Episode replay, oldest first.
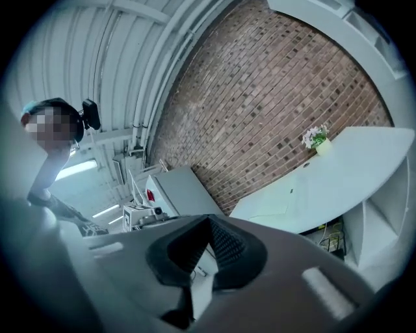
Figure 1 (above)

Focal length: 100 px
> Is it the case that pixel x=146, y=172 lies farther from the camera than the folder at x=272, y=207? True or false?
true
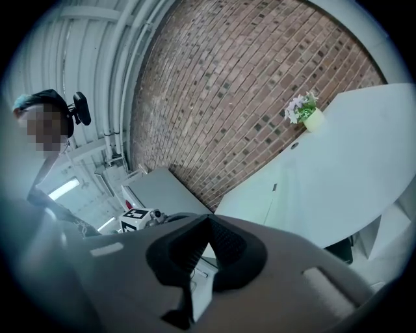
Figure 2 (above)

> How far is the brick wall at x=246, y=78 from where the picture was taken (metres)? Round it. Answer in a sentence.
The camera sees the brick wall at x=246, y=78 at a depth of 0.5 m.
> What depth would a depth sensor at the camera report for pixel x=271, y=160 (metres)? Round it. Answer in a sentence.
The range from the camera to pixel x=271, y=160 is 0.6 m.
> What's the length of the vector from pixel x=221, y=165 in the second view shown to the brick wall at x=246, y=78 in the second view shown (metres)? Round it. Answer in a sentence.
Between pixel x=221, y=165 in the second view shown and the brick wall at x=246, y=78 in the second view shown, the distance is 0.7 m.
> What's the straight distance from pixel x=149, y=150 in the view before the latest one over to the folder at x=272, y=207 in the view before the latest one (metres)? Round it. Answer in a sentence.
The 3D distance between pixel x=149, y=150 in the view before the latest one and the folder at x=272, y=207 in the view before the latest one comes to 2.5 m.
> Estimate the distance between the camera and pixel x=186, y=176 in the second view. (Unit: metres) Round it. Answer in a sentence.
Pixel x=186, y=176 in the second view appears at a camera distance of 1.1 m.
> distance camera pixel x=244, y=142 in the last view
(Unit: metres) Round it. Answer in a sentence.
The camera is separated from pixel x=244, y=142 in the last view by 0.7 m.
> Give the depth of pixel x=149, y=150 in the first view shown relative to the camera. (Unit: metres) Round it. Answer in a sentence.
The depth of pixel x=149, y=150 in the first view shown is 2.1 m.
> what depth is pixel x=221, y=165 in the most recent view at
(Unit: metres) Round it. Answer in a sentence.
The z-distance from the camera to pixel x=221, y=165 in the most recent view is 0.9 m.
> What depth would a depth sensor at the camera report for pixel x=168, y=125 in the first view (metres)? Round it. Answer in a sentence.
The image puts pixel x=168, y=125 in the first view at a depth of 1.5 m.
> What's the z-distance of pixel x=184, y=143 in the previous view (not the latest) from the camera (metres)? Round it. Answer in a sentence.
The camera sees pixel x=184, y=143 in the previous view (not the latest) at a depth of 1.4 m.
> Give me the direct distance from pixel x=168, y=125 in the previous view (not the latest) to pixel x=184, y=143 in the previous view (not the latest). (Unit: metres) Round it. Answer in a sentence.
Measured in 3D, the distance from pixel x=168, y=125 in the previous view (not the latest) to pixel x=184, y=143 in the previous view (not the latest) is 0.5 m.
